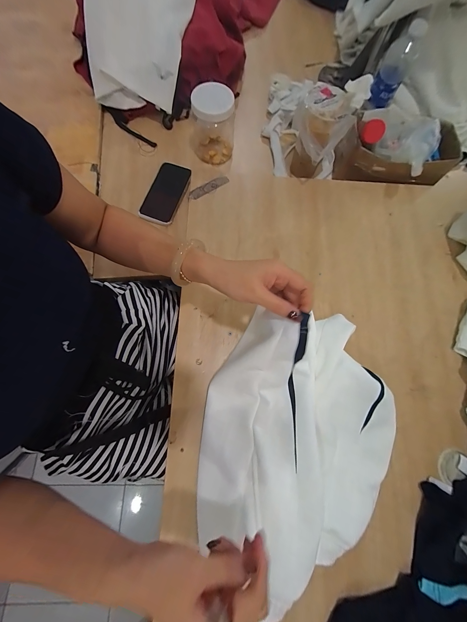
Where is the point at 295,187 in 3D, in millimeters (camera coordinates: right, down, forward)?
(143, -288, 537)

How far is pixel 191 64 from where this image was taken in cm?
57.0

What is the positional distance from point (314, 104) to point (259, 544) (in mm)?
688

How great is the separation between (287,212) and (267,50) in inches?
23.68

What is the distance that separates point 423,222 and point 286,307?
0.497 meters

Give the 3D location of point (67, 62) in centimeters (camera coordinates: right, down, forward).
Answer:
(-44.2, -66.2, 61.6)

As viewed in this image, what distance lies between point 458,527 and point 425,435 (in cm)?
13.2

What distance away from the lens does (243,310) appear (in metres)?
0.453

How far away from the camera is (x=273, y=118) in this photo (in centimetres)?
61.8

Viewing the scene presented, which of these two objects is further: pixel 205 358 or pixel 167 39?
pixel 167 39

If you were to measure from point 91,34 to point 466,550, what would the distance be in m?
1.169

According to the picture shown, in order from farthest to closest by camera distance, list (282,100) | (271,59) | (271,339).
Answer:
(271,59) > (282,100) > (271,339)

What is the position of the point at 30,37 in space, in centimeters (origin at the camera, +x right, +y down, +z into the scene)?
(-54.0, -72.7, 61.6)

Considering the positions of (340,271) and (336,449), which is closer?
(336,449)

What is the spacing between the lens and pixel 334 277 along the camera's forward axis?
1.601 feet

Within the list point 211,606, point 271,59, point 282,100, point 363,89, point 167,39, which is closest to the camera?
point 211,606

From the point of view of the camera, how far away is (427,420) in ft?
1.376

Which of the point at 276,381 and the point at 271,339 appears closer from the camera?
the point at 271,339

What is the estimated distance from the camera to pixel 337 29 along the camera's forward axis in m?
0.735

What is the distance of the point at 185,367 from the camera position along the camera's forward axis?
42.3 centimetres

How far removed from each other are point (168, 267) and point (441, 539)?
60.1 centimetres

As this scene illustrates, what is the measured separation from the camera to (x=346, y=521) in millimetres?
337

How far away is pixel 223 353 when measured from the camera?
43.2 centimetres
